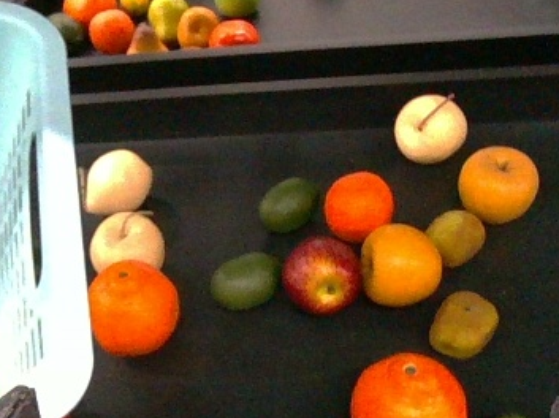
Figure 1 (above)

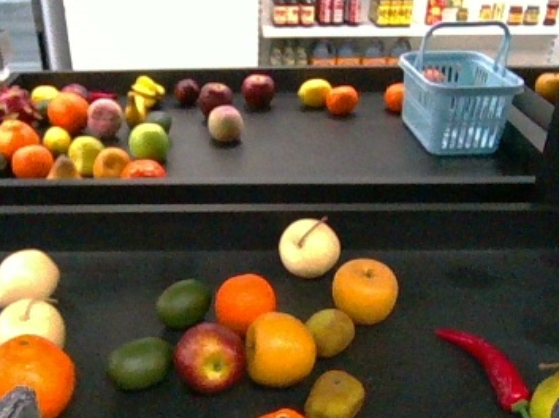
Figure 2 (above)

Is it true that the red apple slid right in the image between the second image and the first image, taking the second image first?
Yes
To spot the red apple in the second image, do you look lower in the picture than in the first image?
Yes
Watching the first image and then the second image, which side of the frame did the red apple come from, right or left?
Right
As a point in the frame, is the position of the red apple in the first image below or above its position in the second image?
Above
